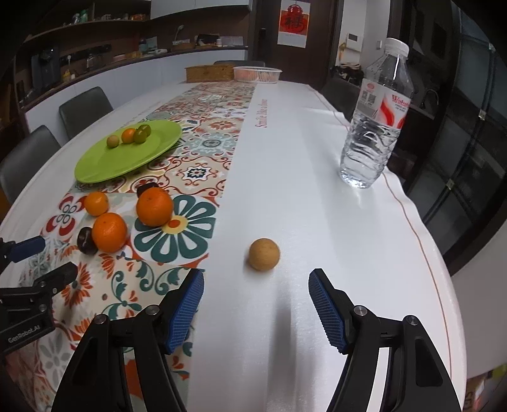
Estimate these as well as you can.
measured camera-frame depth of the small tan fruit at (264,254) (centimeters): 15.0
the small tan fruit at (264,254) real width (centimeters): 2.6
